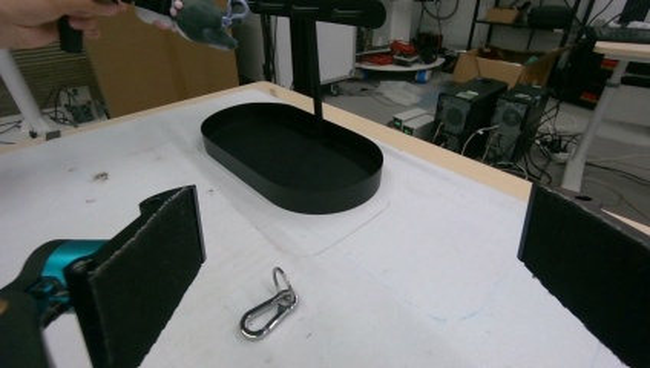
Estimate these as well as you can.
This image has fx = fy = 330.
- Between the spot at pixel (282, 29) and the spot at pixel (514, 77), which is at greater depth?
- the spot at pixel (514, 77)
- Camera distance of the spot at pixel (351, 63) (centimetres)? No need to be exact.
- 274 cm
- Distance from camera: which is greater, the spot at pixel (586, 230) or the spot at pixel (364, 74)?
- the spot at pixel (364, 74)
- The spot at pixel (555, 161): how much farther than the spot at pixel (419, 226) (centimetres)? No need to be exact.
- 134 cm
